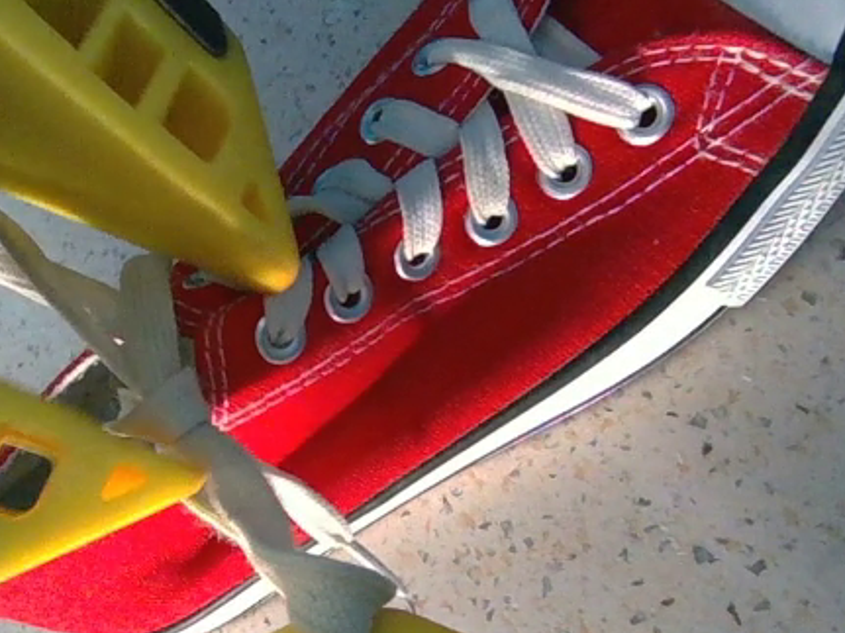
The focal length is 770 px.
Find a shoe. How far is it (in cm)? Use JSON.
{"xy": [638, 91], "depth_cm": 13.0}
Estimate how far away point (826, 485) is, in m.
0.14
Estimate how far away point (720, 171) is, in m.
0.13
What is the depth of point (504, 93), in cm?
13.9
